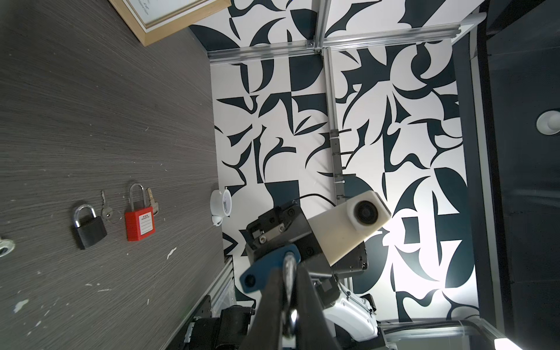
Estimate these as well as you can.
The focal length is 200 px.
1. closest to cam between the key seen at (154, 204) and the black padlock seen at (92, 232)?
black padlock
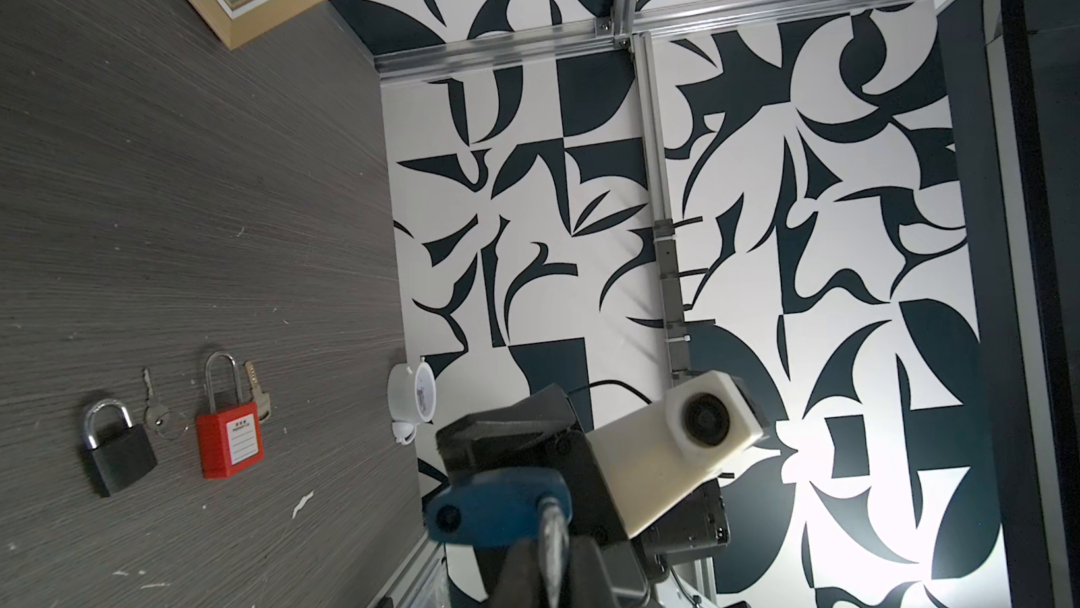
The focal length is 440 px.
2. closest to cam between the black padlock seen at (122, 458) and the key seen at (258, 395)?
black padlock
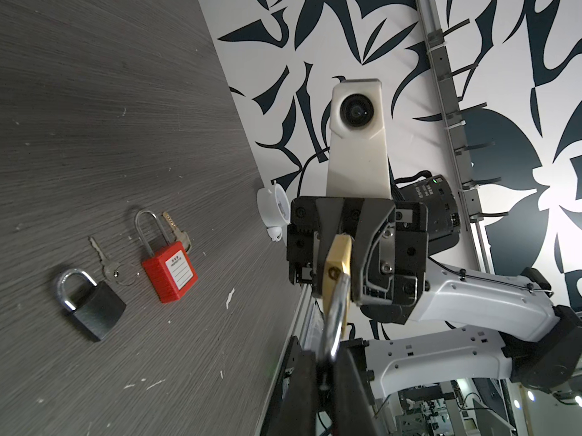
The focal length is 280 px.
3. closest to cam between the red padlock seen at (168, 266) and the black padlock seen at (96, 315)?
black padlock
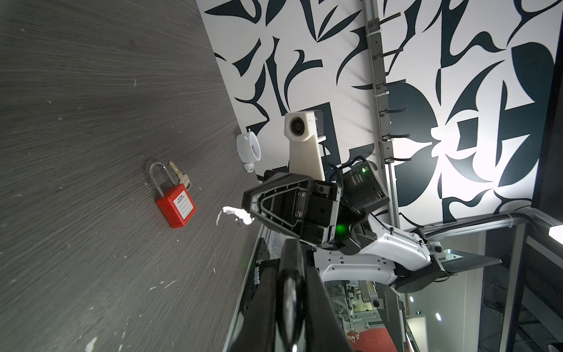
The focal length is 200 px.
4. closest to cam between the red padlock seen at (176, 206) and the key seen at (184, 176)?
red padlock
